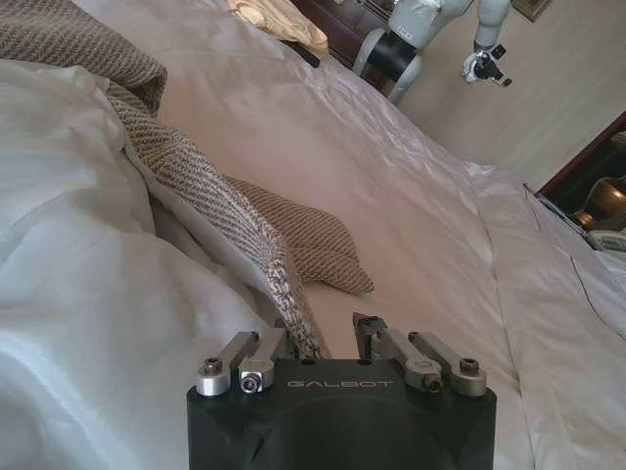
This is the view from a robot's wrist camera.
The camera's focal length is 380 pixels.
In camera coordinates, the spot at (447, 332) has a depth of 0.420 m.
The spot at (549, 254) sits 0.738 m from the camera.
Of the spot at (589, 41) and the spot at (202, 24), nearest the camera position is the spot at (202, 24).
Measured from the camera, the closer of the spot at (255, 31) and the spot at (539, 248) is the spot at (539, 248).
